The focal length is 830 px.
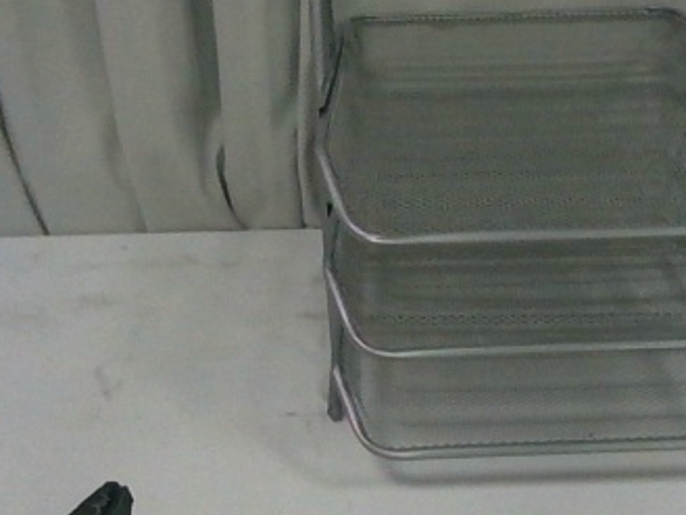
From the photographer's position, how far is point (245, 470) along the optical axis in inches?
19.31

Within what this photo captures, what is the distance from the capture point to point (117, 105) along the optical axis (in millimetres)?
679

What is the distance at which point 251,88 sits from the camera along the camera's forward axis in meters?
0.668

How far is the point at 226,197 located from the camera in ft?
2.404

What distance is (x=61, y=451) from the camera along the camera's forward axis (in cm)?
51.1

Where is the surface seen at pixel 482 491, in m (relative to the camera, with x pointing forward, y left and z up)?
(0.466, -0.080, -0.134)

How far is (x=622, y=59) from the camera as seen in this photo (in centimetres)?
66.6

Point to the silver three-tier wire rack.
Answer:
[580,217]

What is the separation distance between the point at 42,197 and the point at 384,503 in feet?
1.458

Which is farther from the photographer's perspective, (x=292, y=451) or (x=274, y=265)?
(x=274, y=265)

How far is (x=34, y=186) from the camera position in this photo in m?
0.734

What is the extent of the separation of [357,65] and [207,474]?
1.134 feet

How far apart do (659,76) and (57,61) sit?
0.482 meters

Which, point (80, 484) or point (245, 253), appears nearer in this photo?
point (80, 484)

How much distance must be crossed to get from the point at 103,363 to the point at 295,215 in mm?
227

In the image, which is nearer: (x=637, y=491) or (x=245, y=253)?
(x=637, y=491)

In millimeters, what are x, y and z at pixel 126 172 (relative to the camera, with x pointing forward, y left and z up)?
(723, 185, 73)

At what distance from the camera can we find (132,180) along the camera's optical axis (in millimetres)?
720
